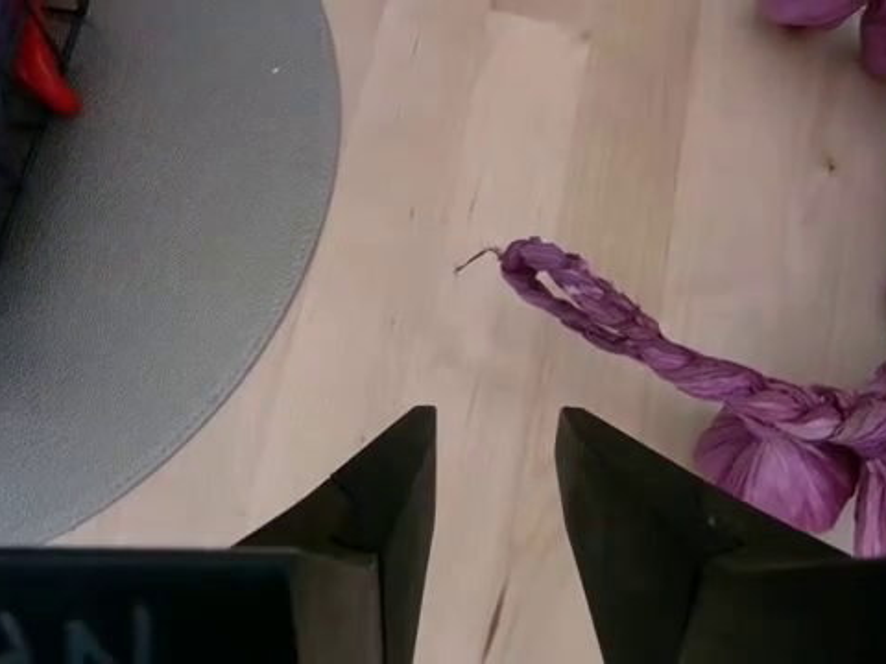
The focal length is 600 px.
Estimate the camera's range to the red pepper located at column 37, row 71. [cm] Number only.
24.6

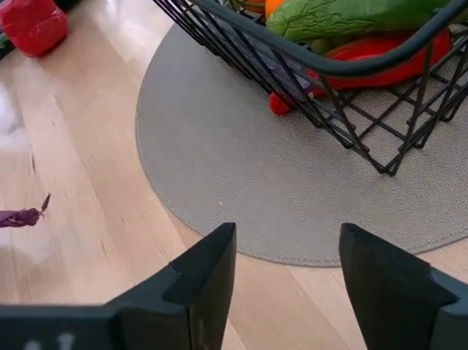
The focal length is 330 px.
Estimate the camera's range to the red pepper located at column 379, row 42. [cm] Number only.
21.8

